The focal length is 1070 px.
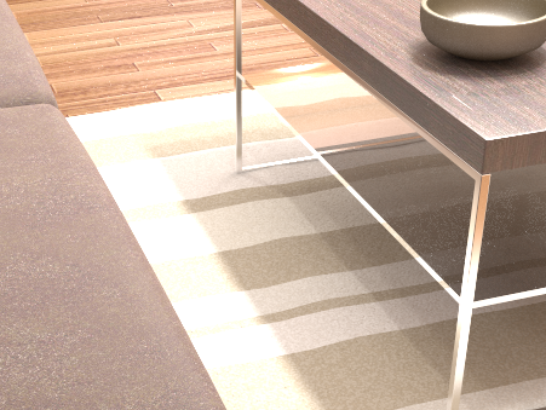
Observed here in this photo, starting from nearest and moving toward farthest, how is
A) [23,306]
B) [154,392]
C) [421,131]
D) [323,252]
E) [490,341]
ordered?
[154,392] < [23,306] < [421,131] < [490,341] < [323,252]

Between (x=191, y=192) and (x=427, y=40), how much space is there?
0.93 metres

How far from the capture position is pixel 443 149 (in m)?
1.71

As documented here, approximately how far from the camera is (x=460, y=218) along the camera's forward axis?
1.99 metres

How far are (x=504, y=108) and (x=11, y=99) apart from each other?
78 centimetres

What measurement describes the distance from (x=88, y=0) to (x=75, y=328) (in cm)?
310

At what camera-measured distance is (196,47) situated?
360 cm

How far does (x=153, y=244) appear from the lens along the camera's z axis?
7.96 ft

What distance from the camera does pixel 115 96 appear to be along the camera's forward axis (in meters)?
3.23

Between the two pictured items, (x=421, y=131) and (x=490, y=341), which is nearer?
(x=421, y=131)

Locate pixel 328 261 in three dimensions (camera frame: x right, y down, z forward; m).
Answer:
(0.12, 0.13, 2.37)

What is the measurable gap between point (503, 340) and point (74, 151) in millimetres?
969

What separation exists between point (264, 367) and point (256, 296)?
0.25m

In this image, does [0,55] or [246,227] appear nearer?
[0,55]

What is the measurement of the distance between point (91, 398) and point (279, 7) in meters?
1.39

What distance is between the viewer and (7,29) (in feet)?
6.77

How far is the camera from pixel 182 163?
2797 millimetres

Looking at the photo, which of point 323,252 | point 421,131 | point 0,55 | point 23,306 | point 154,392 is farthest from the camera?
point 323,252

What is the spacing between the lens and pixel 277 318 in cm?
216

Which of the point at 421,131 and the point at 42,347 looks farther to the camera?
the point at 421,131

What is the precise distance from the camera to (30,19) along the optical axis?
387 centimetres

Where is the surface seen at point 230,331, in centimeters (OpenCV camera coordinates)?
(-8, 25, 211)

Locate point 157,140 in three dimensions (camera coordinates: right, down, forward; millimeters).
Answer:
(-313, -174, 2929)
